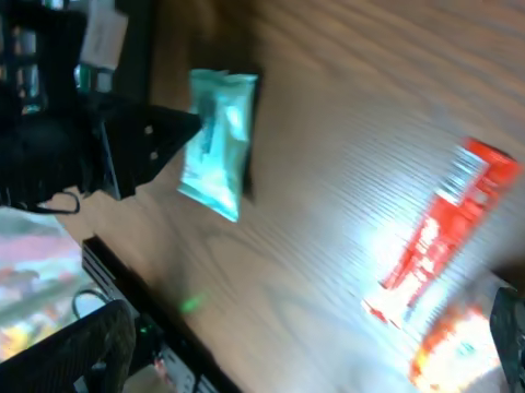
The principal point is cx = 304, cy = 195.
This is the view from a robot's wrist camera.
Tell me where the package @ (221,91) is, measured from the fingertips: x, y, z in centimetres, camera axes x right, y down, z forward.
(-7.3, -12.8, 22.2)
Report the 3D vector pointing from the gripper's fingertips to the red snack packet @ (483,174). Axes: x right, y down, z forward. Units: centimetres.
(11.1, -4.8, 12.4)
